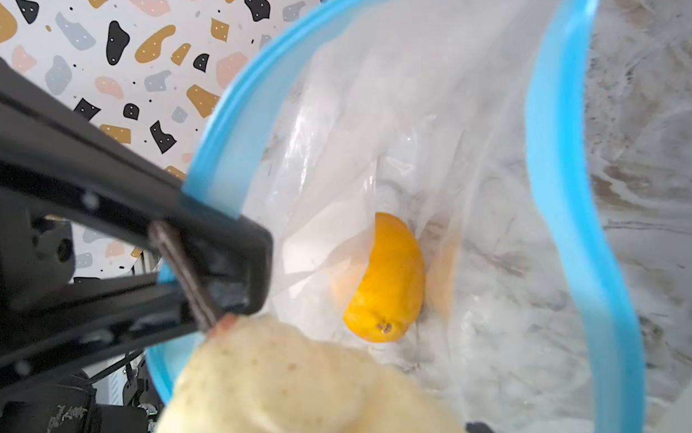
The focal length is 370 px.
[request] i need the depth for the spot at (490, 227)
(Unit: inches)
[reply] ~9.8 in
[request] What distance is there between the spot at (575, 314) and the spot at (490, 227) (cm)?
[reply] ~7.0 cm
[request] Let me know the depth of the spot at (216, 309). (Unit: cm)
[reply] ~7.3 cm
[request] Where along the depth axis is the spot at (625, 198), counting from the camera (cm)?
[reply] ~20.7 cm
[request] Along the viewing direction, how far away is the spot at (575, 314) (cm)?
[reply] ~20.0 cm
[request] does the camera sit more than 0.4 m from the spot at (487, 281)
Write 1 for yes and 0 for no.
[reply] 0
